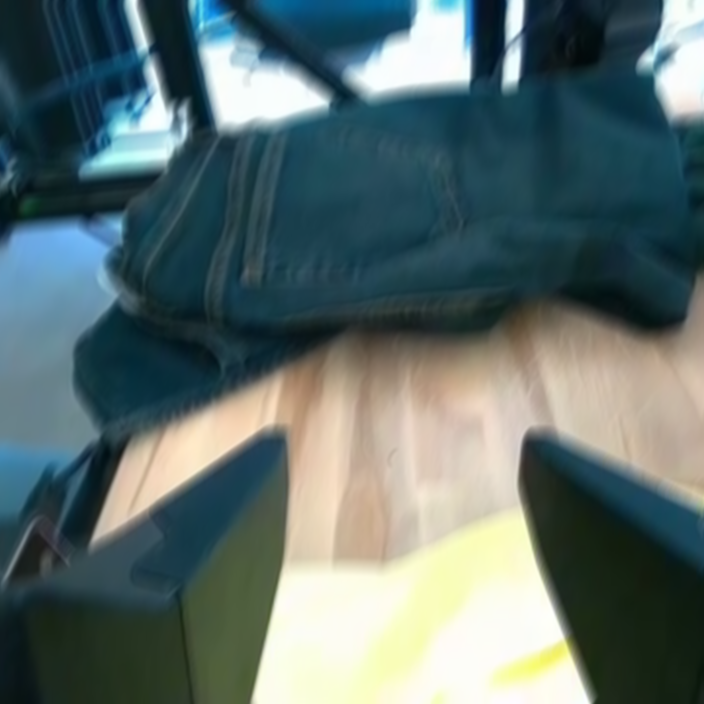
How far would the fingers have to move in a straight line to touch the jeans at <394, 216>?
Approximately 38.8 cm
